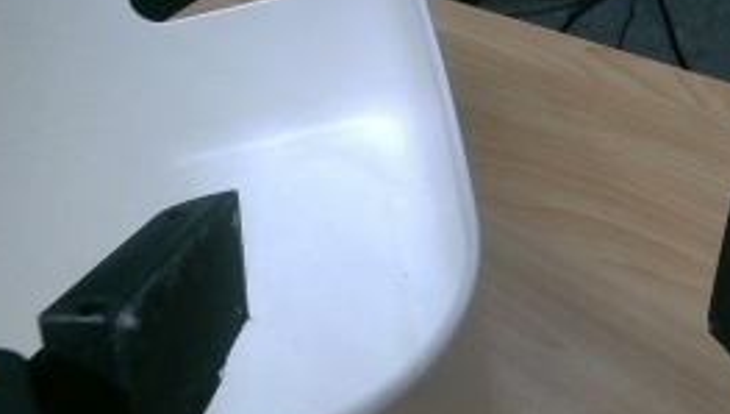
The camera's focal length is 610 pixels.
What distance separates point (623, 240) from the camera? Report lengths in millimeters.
268
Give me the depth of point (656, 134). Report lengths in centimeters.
30.5
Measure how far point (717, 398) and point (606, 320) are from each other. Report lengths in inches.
1.9
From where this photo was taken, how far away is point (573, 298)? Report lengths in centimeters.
25.5
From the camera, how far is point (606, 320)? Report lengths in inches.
9.6
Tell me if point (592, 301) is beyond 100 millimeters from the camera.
Yes
